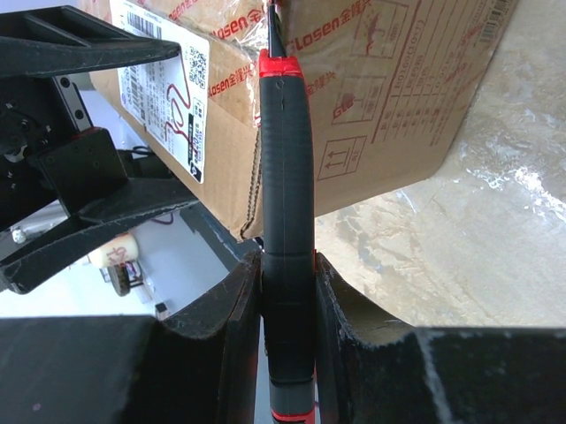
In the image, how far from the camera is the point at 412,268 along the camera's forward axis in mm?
326

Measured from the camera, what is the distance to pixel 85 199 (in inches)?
8.96

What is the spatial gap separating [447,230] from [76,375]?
0.981ft

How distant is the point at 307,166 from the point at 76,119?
187mm

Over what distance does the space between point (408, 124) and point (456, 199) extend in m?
0.10

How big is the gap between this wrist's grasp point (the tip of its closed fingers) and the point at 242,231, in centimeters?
3.5

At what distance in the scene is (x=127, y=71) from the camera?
0.770ft

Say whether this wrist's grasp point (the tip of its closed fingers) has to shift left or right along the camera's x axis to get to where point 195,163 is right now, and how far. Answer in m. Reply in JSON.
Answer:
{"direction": "left", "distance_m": 0.051}

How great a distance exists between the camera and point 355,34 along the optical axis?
14.0cm

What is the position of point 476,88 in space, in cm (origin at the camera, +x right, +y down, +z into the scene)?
(12.9, -8.9, 23.9)

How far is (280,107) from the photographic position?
0.346 feet

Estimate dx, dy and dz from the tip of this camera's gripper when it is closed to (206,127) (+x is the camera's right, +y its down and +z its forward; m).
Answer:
(-0.040, -0.063, 0.024)

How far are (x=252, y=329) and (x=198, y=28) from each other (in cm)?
13.3

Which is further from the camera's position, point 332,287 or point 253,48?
point 253,48

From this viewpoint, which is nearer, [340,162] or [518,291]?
[340,162]

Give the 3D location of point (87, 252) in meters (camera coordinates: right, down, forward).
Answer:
(-0.123, 0.021, 0.210)

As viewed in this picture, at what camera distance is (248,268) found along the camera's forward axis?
0.391 feet

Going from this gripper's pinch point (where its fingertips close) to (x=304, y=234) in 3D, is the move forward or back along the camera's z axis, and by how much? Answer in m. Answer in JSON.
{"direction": "back", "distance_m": 0.037}

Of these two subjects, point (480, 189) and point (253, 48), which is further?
point (480, 189)

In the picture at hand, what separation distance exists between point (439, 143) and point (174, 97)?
0.18 m

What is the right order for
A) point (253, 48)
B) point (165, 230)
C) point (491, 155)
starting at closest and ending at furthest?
1. point (253, 48)
2. point (491, 155)
3. point (165, 230)

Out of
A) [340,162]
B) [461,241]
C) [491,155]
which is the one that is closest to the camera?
[340,162]

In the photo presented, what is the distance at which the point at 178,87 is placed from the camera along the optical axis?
7.30 inches

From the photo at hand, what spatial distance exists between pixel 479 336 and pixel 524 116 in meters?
0.25

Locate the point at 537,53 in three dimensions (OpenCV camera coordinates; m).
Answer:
(0.154, -0.102, 0.214)

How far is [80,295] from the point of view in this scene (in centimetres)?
255.8

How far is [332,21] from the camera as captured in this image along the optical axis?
130mm
